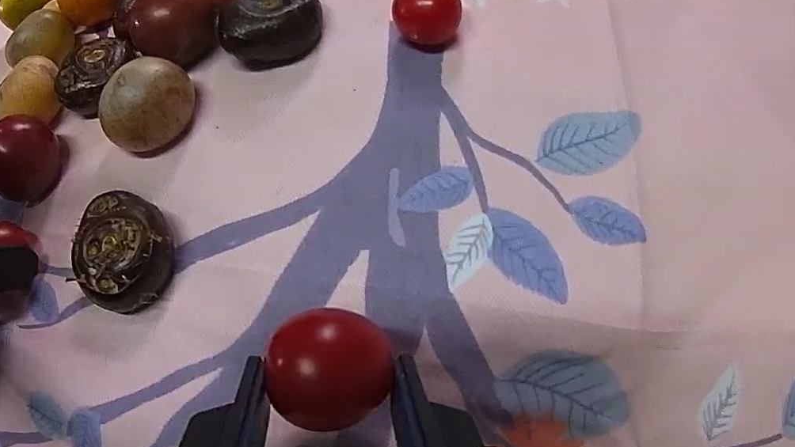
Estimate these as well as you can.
<question>need width of the red tomato at pixel (329, 361)
Use centimetres.</question>
<answer>2.9</answer>
